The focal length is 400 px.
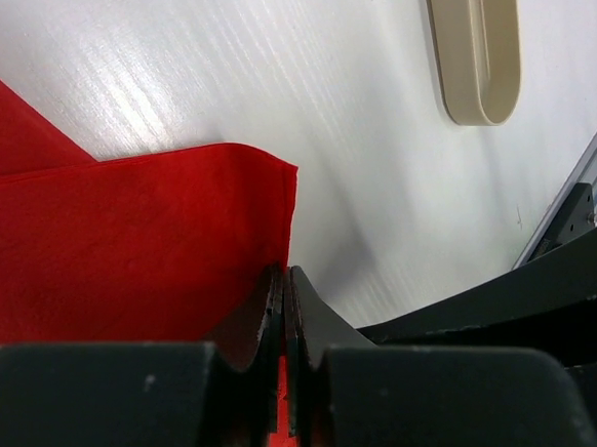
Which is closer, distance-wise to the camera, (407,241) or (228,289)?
(228,289)

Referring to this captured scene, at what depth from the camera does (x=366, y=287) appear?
0.651 ft

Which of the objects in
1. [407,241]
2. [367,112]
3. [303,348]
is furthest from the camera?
[407,241]

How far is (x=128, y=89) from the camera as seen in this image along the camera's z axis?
0.12 metres

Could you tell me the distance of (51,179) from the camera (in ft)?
0.33

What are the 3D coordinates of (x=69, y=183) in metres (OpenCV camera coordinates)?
(-0.059, -0.010, 0.102)

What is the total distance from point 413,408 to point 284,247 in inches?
4.42

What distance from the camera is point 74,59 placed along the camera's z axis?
0.11 metres

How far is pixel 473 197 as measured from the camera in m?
0.25

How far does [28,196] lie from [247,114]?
0.241ft

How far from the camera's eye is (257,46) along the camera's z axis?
0.14 metres

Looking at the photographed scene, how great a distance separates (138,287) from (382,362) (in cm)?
10.2

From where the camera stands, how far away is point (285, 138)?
0.506 ft

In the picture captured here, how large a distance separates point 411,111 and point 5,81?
0.543 ft

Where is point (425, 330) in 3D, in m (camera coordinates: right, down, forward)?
(0.044, 0.037, 0.140)

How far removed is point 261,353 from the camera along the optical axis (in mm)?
74

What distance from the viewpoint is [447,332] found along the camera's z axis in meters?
0.14

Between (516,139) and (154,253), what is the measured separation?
25.7cm

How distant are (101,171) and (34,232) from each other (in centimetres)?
2.2

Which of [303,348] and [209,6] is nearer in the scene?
[303,348]

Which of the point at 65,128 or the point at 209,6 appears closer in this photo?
the point at 65,128

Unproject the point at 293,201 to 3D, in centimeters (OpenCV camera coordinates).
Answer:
(-0.2, -0.8, 14.0)

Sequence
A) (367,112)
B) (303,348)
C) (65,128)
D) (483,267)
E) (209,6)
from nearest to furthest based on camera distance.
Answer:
(303,348) → (65,128) → (209,6) → (367,112) → (483,267)
